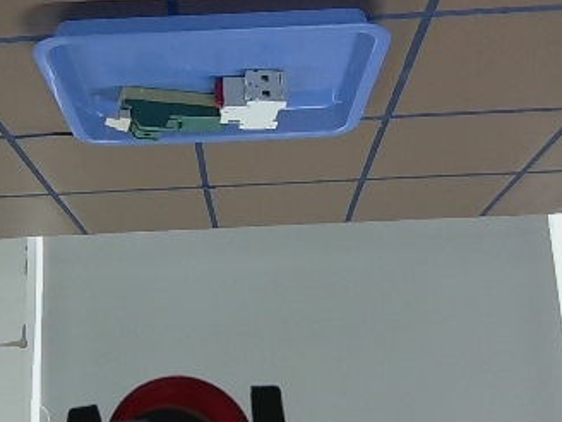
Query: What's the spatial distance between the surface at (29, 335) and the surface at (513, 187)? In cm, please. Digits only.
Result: 168.2
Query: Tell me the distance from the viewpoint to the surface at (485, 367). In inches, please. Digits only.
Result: 94.0
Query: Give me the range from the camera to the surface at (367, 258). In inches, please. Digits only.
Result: 97.5
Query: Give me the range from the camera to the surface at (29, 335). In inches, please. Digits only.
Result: 96.6
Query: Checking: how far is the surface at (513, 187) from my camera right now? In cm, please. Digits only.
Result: 131.9
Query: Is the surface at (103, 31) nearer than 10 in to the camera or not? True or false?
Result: false
